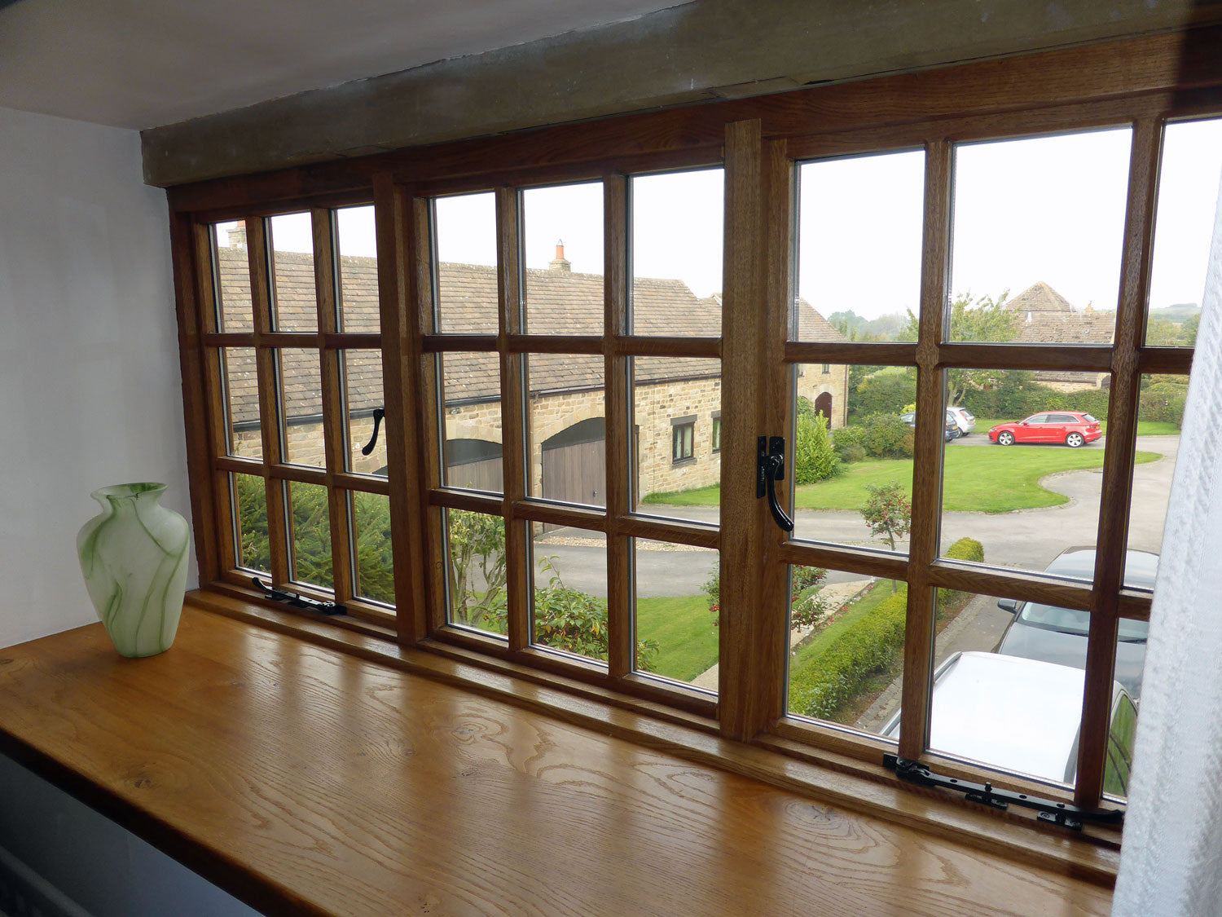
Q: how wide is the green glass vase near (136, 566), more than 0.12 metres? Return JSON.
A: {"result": true}
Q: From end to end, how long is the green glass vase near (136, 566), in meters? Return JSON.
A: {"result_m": 0.27}
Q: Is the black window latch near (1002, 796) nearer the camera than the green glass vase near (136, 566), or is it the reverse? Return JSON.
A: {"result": "black window latch"}
